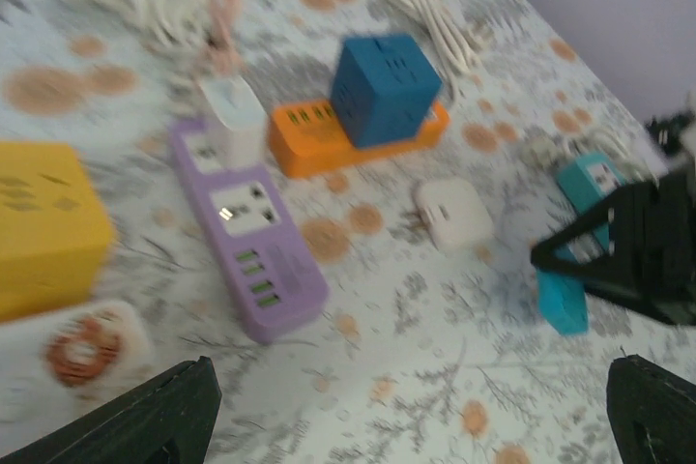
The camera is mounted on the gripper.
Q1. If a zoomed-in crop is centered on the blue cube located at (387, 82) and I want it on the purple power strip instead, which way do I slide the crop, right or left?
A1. left

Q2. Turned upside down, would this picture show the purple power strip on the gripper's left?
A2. no

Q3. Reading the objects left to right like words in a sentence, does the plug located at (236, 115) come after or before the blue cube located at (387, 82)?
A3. before

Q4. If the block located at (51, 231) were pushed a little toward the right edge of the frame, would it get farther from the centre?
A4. no

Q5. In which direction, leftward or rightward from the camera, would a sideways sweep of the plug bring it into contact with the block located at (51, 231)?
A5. leftward

